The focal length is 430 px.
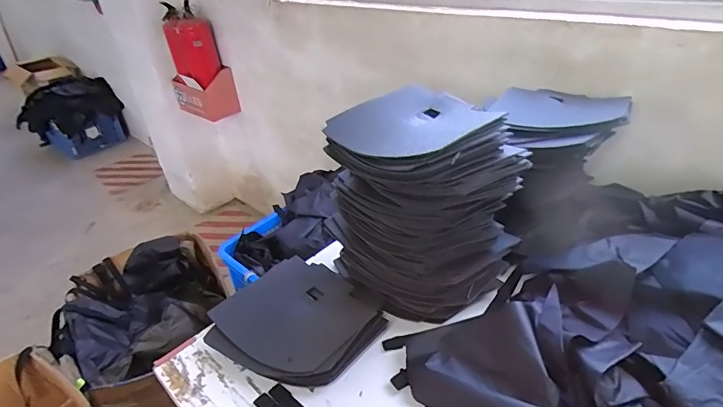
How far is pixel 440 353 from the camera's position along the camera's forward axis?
611 millimetres

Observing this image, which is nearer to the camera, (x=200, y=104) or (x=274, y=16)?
(x=274, y=16)

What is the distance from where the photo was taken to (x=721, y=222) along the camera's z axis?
663 millimetres

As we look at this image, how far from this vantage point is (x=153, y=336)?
1.117 meters

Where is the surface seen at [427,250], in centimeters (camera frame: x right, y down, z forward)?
(9.4, 6.7, 61.1)

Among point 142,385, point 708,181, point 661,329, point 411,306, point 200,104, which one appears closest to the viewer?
point 661,329

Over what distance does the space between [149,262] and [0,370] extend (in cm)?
49.8

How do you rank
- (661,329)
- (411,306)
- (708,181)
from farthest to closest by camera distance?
1. (708,181)
2. (411,306)
3. (661,329)

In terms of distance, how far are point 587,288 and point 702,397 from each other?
7.02 inches

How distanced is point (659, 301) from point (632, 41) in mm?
476

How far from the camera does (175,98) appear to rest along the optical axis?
198.2 cm

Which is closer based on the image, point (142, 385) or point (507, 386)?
point (507, 386)

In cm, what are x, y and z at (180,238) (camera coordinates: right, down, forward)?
(-55.8, 10.9, 132.4)

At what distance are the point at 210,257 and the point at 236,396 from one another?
2.752ft

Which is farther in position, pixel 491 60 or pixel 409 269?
pixel 491 60

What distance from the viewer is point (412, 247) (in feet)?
2.022

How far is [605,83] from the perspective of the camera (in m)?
0.823

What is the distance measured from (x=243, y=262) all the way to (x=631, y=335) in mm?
836

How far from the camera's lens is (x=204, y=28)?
171.0 centimetres

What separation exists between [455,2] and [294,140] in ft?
2.800

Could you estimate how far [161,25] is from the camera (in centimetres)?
178.5

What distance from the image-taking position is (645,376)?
1.771ft

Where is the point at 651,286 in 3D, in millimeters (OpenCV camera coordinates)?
(390, 111, 577)
